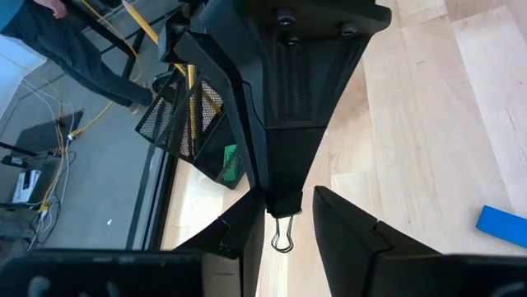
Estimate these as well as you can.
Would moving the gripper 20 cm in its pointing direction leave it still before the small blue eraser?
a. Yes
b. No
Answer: b
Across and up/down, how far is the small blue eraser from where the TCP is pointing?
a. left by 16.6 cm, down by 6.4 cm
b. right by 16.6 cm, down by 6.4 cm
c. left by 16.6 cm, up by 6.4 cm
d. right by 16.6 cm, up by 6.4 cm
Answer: b
